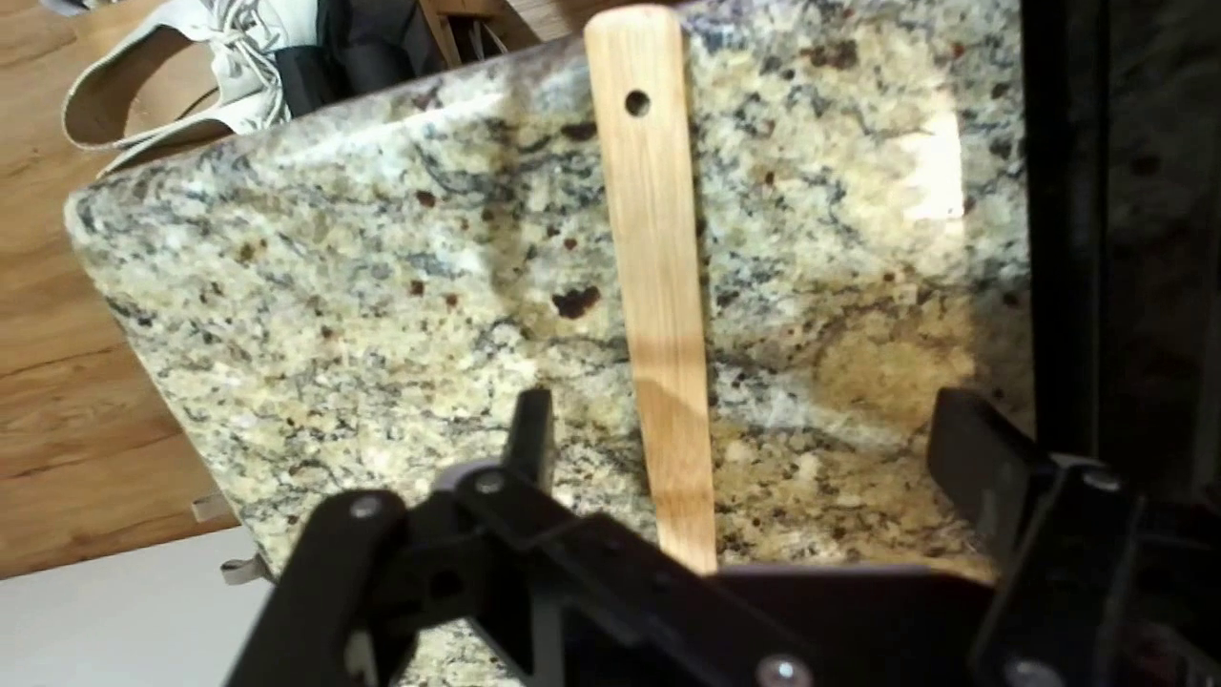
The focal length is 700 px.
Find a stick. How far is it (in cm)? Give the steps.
Location: (662, 287)
Edges: (621, 296), (701, 285)
Size in pixels = √((701 − 621)² + (296 − 285)²) = 81 px
True size ≈ 2.3 cm
Depth = focal length × true size ÷ size in pixels = 700 × 2.3 ÷ 81 = 19.9 cm
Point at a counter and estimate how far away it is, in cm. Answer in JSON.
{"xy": [381, 287], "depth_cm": 21.4}
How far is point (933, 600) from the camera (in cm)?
9.1
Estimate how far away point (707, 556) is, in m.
0.251
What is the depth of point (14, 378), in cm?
118.6
